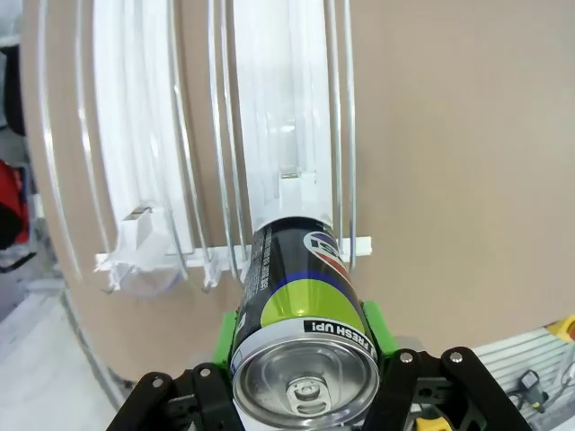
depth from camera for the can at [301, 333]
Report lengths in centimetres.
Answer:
9.5 centimeters
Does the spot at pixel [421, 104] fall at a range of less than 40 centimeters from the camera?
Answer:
Yes
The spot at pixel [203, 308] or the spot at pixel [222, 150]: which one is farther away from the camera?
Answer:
The spot at pixel [203, 308]
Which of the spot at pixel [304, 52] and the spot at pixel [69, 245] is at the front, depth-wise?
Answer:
The spot at pixel [304, 52]
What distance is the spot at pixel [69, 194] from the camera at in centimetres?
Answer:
25.1 centimeters
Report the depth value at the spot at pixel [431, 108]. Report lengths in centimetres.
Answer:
23.4 centimeters
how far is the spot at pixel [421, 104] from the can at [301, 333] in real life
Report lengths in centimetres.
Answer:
21.4 centimeters
